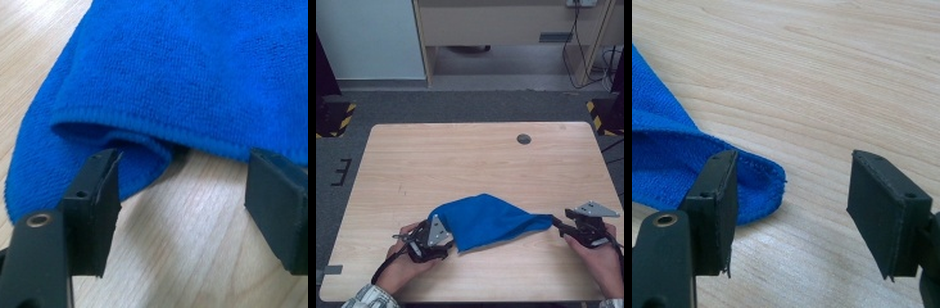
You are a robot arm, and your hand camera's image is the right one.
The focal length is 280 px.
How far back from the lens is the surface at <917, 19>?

0.246 metres.

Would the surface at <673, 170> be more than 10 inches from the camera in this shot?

No.

